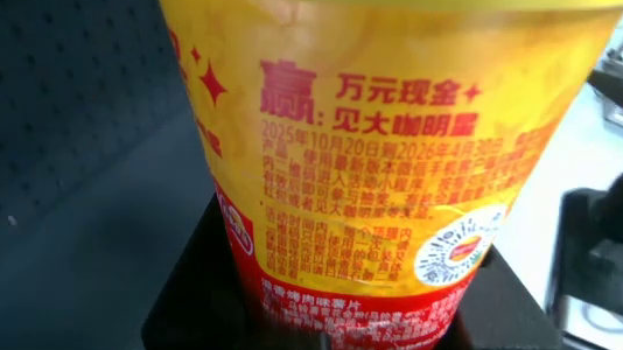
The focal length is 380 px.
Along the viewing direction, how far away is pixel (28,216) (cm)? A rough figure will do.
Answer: about 30cm
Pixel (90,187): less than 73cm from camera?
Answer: yes
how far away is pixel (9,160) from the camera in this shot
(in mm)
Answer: about 267mm
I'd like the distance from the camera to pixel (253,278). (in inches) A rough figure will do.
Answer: about 3in
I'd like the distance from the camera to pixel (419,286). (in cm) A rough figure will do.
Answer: about 6cm
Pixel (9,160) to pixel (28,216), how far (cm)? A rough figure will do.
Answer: about 6cm
